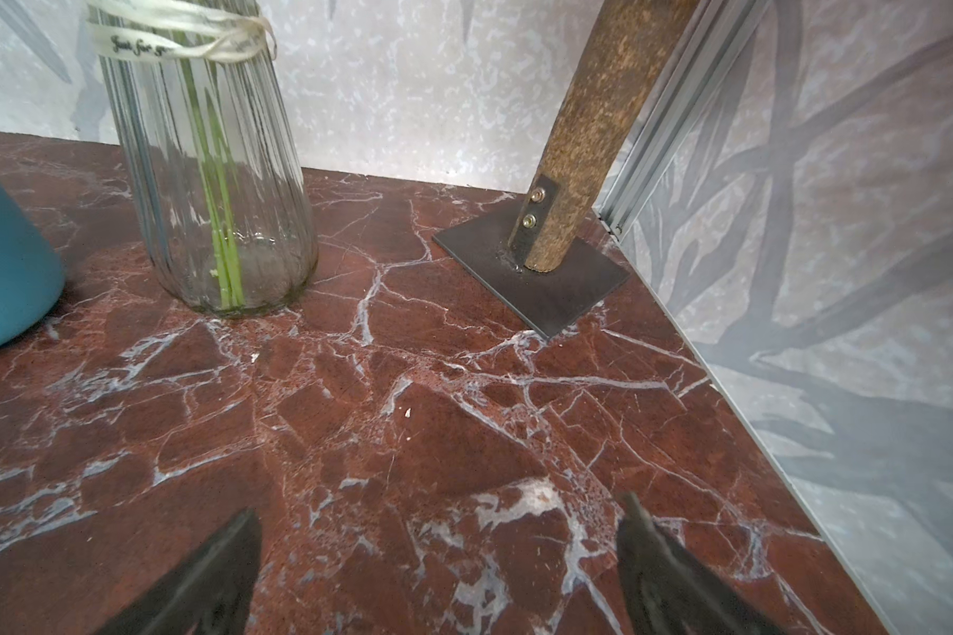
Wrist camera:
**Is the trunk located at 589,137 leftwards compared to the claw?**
no

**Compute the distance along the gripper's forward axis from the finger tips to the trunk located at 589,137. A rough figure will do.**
~22cm

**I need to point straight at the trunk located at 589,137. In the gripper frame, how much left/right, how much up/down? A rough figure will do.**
11cm to the right / 8cm up

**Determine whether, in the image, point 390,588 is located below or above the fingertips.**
below

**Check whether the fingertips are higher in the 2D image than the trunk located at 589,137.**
no

